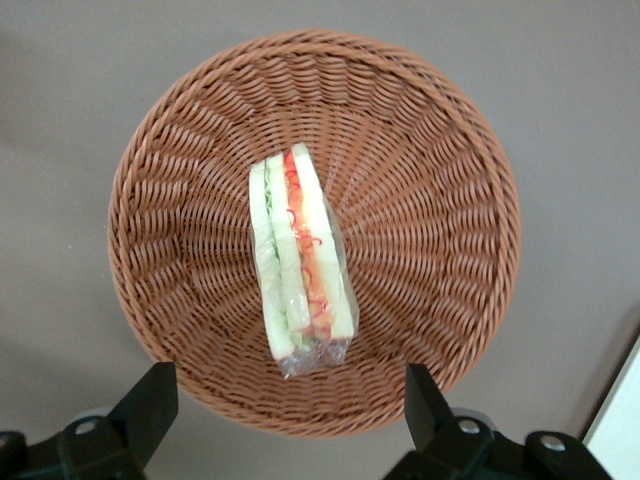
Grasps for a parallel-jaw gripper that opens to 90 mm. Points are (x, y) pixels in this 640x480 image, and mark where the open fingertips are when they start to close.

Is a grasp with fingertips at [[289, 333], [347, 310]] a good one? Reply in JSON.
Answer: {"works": false, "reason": "too_narrow"}

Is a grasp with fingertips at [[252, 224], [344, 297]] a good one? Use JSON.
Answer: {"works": false, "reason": "finger_hits_object"}

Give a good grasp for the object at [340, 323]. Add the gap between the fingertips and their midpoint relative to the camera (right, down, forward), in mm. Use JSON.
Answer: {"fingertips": [[246, 284], [353, 237]], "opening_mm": 72, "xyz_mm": [-14, 10, 238]}

